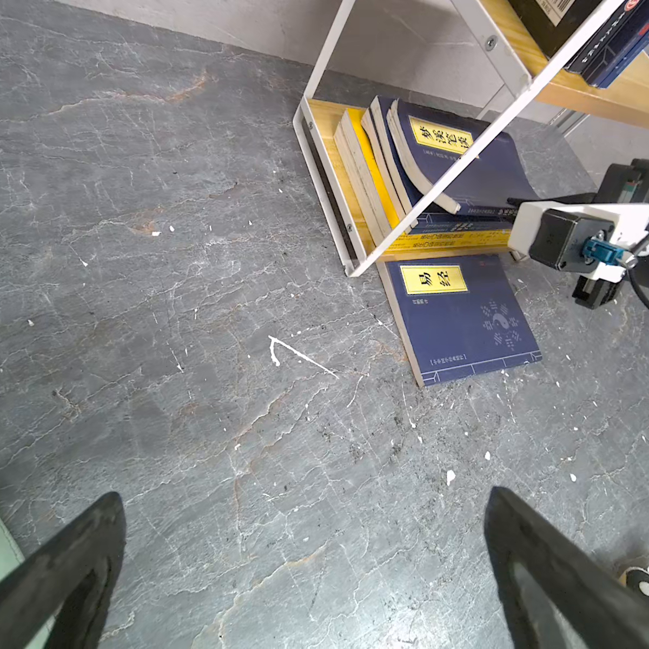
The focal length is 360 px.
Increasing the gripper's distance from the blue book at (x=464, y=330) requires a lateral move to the left.
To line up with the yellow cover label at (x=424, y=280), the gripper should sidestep right.
